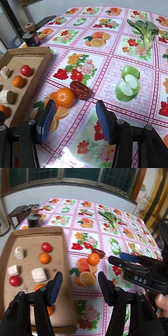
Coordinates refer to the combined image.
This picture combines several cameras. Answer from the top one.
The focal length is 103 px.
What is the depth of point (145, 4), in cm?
70.6
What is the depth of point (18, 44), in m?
1.979
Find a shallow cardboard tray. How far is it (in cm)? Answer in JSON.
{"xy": [45, 56], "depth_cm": 25.3}
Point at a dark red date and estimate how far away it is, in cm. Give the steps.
Location: (80, 89)
Edges: (70, 83), (89, 97)
Apparent span = sqrt((89 - 70)^2 + (97 - 83)^2) = 24 px
Actual span ≈ 4.5 cm
Distance = focal length * actual span / apparent span = 103 * 4.5 / 24 = 19.3 cm
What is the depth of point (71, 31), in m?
0.366
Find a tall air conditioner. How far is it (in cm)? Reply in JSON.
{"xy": [5, 3], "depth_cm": 108.8}
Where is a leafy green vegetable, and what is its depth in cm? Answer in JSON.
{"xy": [145, 33], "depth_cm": 23.1}
